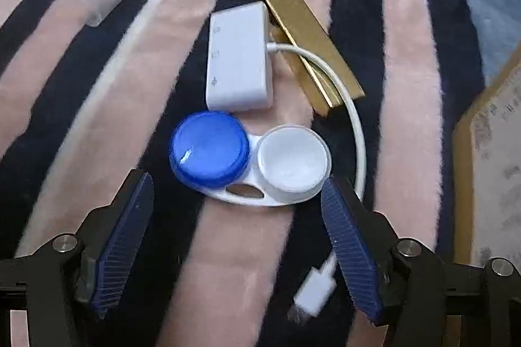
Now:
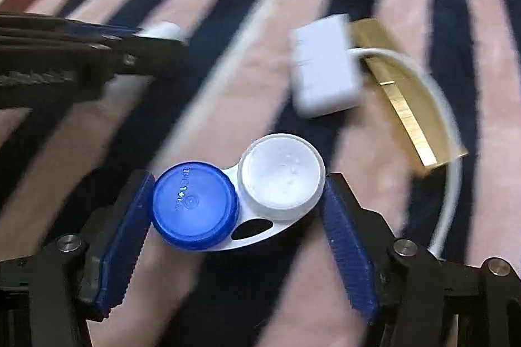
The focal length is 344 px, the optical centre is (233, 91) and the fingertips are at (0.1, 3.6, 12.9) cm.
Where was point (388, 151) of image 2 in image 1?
[290, 93]
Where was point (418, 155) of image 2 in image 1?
[323, 97]
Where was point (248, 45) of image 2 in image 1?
[158, 3]
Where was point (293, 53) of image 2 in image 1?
[199, 8]
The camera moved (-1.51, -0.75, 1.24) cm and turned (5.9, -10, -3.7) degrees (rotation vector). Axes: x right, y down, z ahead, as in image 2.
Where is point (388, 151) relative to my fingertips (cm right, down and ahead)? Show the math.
Same point in image 1: (290, 93)
Lens distortion: too large to triangulate
Depth ≈ 13.9 cm
Right of the camera ≈ 6.8 cm
Down from the camera ≈ 2.7 cm
Offset = (right, down, depth) − fingertips = (6.8, 2.7, 13.9) − (0.1, 3.6, 12.9) = (6.7, -0.9, 1.0) cm
Between the fingers? no
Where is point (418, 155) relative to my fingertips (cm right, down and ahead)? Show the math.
Same point in image 1: (323, 97)
Lens distortion: too large to triangulate
Depth ≈ 11.9 cm
Right of the camera ≈ 7.3 cm
Down from the camera ≈ 2.5 cm
Offset = (right, down, depth) − fingertips = (7.3, 2.5, 11.9) − (0.1, 3.6, 12.9) = (7.2, -1.1, -1.0) cm
Between the fingers? no
